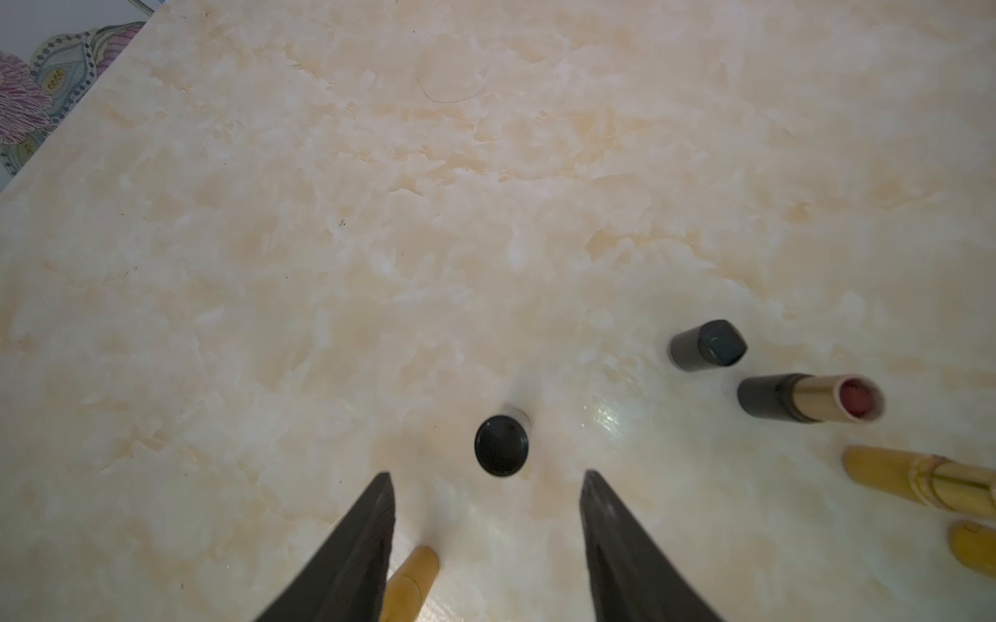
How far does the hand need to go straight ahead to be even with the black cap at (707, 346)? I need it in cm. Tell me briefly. The black cap at (707, 346): 7.1cm.
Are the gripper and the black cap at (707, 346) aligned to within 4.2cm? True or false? false
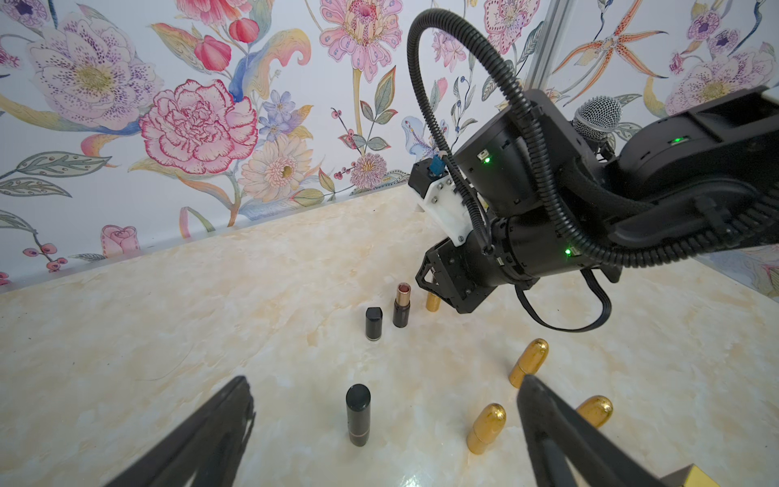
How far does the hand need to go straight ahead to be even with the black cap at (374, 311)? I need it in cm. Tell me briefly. The black cap at (374, 311): 19.2cm.
